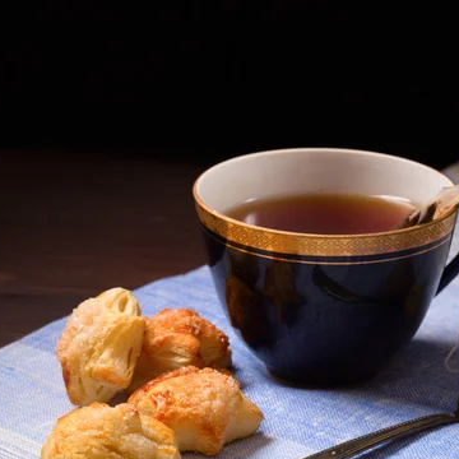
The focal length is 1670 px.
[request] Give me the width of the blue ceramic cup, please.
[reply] Somewhere near 9.2 centimeters.
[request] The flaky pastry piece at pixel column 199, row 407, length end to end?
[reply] I'd guess 4.6 centimeters.
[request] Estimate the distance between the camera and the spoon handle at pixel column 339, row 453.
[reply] Maybe 57.9 centimeters.
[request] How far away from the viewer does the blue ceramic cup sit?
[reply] Roughly 60.1 centimeters.
